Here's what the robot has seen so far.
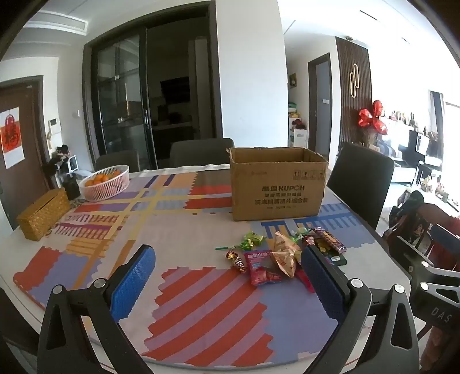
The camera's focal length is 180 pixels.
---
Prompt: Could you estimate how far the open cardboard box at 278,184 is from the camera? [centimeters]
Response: 38.6 cm

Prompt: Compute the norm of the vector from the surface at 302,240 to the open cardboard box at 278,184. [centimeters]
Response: 13.6 cm

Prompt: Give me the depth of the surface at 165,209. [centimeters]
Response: 51.0 cm

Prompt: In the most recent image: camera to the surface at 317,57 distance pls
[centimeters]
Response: 218.1 cm

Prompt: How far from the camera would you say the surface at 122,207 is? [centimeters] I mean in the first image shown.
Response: 53.0 cm

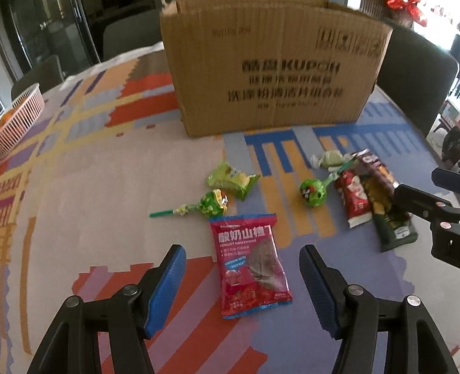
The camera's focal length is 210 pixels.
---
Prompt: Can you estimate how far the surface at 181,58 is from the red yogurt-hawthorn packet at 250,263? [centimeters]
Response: 18.2 cm

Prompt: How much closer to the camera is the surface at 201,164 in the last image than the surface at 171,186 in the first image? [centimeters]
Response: 43.4 cm

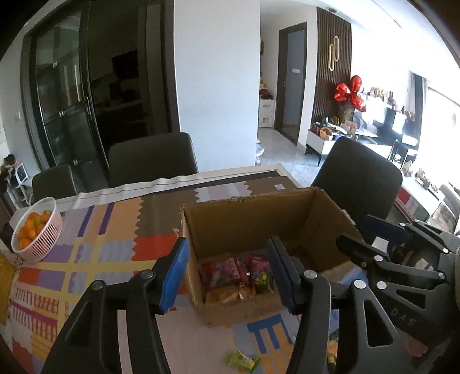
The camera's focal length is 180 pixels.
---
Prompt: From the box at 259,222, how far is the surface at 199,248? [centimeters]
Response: 11.9 cm

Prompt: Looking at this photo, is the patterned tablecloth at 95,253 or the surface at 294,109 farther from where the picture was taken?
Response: the surface at 294,109

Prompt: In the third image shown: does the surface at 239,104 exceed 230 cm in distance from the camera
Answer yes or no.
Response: no

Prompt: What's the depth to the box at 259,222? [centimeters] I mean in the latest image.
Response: 29.7 cm

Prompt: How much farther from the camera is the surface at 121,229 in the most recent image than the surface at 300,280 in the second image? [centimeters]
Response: 24.5 cm

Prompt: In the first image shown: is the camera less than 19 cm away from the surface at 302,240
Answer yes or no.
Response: no

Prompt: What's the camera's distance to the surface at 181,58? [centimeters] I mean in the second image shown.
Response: 16.2 cm

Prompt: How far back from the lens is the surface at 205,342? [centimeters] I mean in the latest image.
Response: 21.2 cm

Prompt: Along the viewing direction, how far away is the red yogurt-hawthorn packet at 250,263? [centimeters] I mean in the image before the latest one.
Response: 15.4 cm

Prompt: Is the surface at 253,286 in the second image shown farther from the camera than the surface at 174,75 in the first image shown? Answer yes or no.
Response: no

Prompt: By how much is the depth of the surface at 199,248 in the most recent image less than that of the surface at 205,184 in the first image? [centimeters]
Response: 34.2 cm

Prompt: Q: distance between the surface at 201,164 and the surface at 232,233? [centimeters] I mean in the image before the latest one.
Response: 9.4 cm

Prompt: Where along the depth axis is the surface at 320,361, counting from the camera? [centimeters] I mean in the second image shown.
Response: 11.5 cm

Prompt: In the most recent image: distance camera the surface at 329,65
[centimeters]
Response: 155.7 cm

